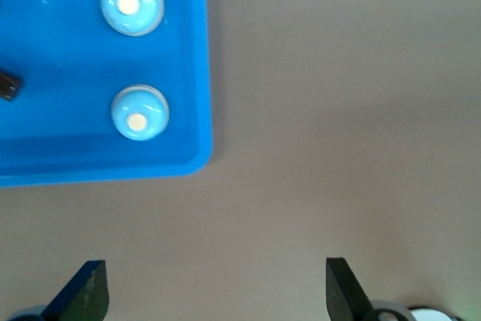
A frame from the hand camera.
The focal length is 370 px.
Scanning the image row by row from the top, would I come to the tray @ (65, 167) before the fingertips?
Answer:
Yes.
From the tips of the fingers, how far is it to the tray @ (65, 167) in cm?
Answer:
33.5 centimeters.
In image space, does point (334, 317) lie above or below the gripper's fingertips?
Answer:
Below.
